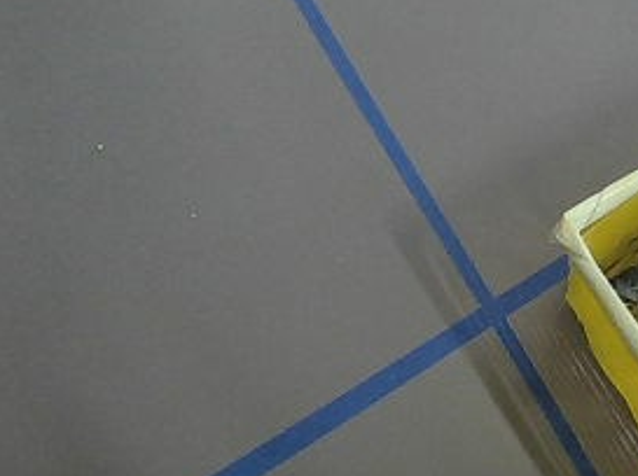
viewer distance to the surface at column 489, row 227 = 0.51 m
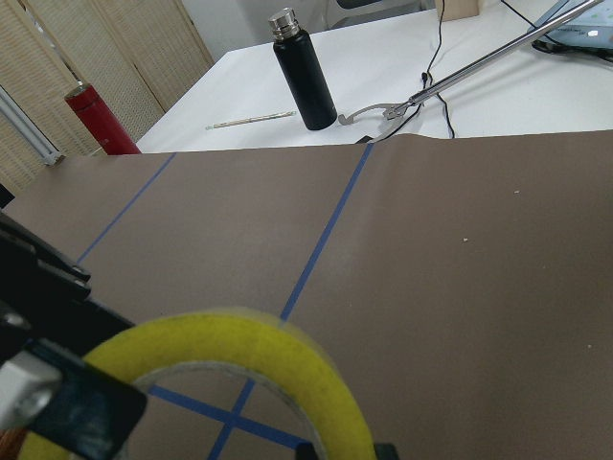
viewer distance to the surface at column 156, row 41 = 1.88 m
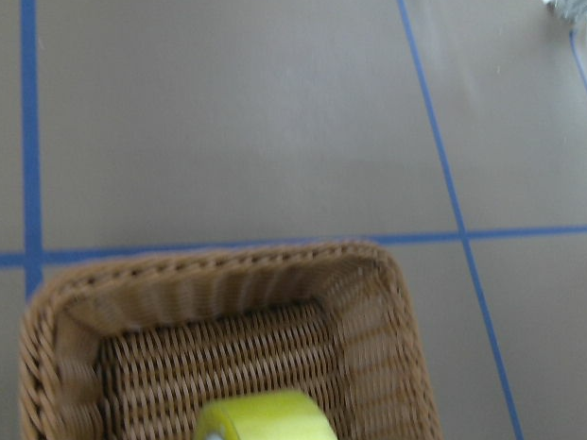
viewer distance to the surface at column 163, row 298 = 0.29 m
